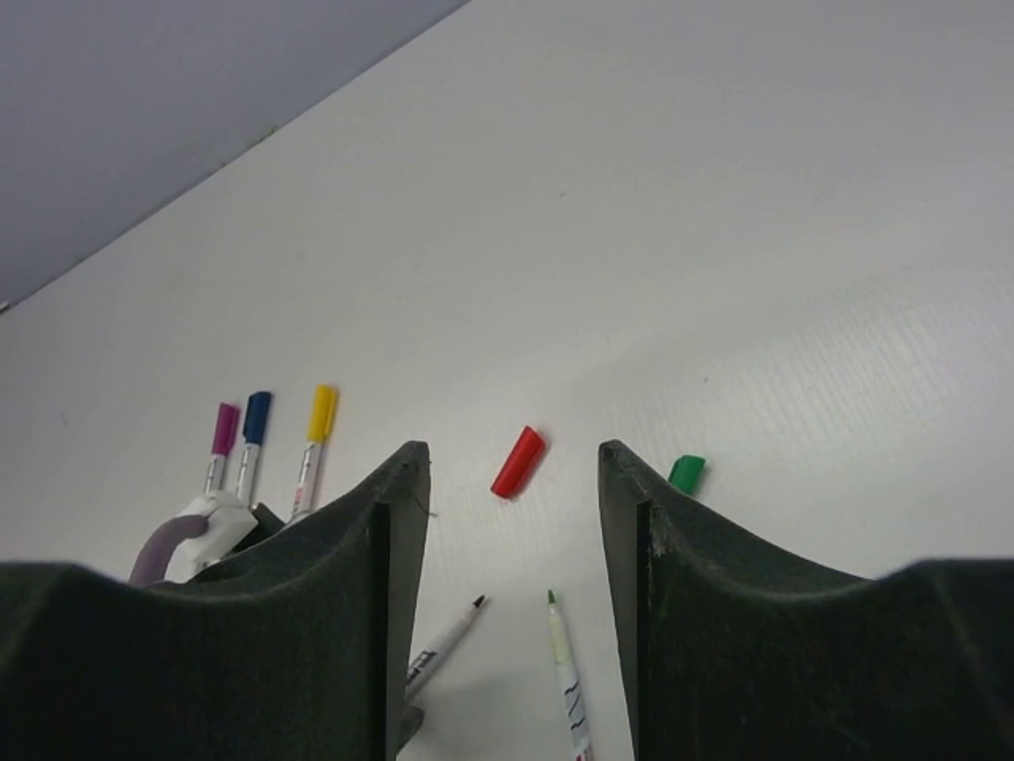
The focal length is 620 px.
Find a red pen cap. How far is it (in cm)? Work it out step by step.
Pixel: (529, 447)
Opposite edges: (501, 497), (537, 434)
Size in the image = √((537 - 501)² + (497 - 434)²) = 73 px
True size ≈ 4.0 cm
Depth = focal length · true size / size in the image = 620 · 4.0 / 73 = 34.0 cm
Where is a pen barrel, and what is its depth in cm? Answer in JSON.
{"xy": [216, 468], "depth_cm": 46.2}
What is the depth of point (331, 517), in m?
0.098
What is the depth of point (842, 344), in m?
0.292
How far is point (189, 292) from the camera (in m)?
0.576
